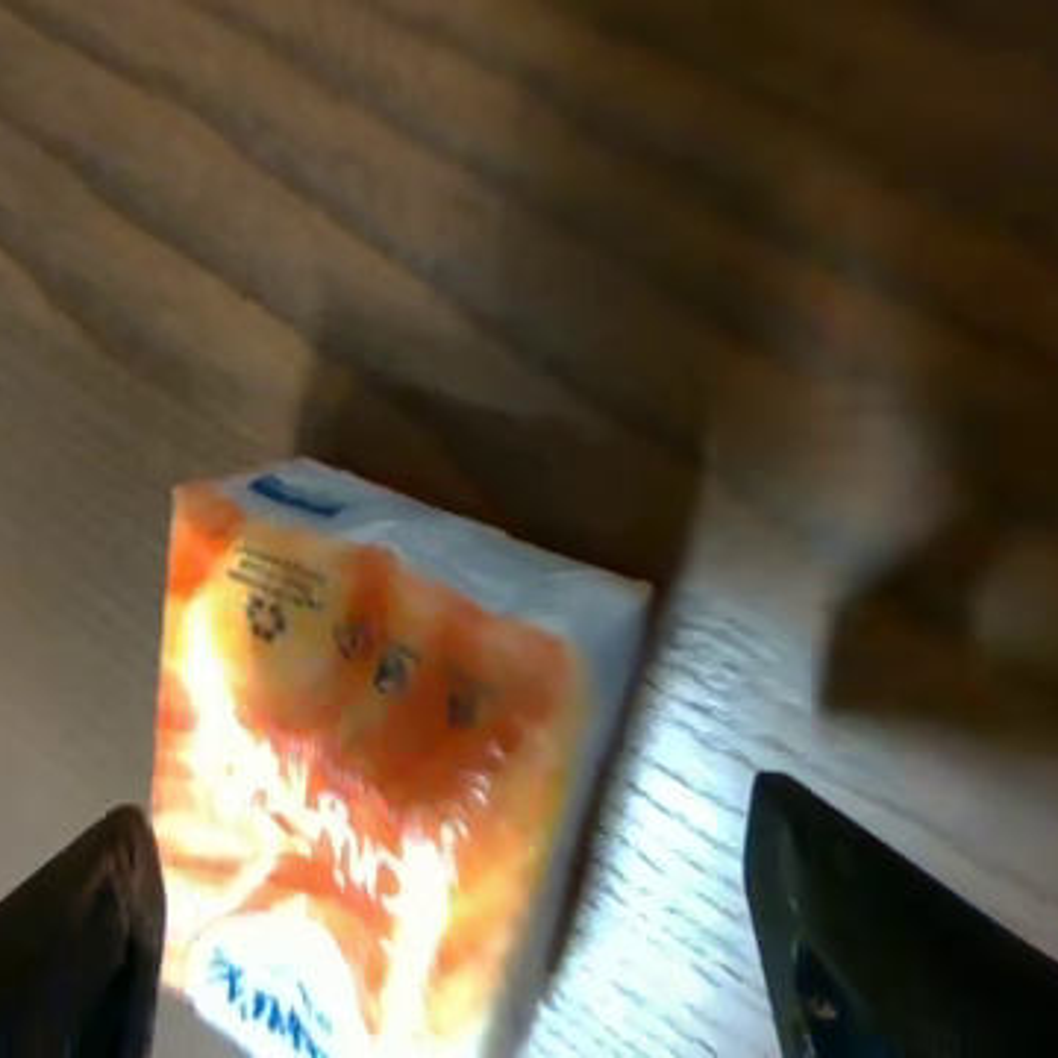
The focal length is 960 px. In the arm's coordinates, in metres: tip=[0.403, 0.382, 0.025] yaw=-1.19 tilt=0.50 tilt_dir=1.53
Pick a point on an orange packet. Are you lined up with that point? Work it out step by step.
Orange packet: at (374, 768)
Going straight down, the gripper lands at: (435, 863)
Offset right in the picture ≈ -0.007 m
Offset up in the picture ≈ 0.009 m
Picture right, in the arm's axes = (cos(yaw), sin(yaw)) = (cos(-1.19), sin(-1.19)) = (0.372, -0.928)
Picture up, in the arm's axes = (-sin(yaw), cos(yaw)) = (0.928, 0.372)
Move = offset right · picture right + offset up · picture up = -0.007 · (0.372, -0.928) + 0.009 · (0.928, 0.372) = (0.006, 0.010) m
Goal = tip + move = (0.403, 0.382) + (0.006, 0.010) = (0.409, 0.392) m
Length of the move = √(0.006² + 0.010²) = 0.012 m
Lined up (within 0.02 m)? 0.012 < 0.02, so yes
